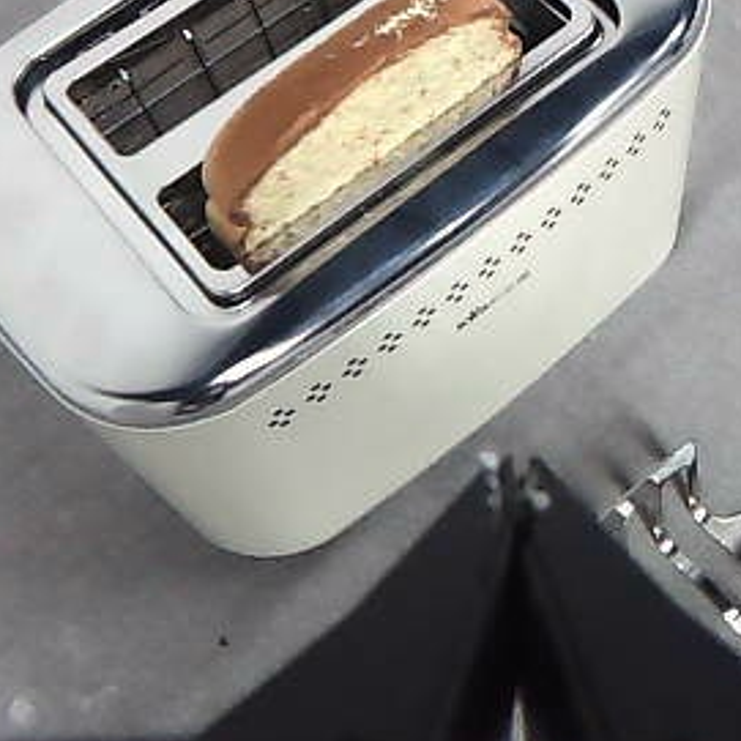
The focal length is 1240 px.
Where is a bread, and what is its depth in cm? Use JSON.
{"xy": [365, 99], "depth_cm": 33.9}
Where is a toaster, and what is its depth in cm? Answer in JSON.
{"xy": [280, 392], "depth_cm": 36.6}
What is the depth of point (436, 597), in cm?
9.8
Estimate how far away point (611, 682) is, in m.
0.085
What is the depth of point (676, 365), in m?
0.538
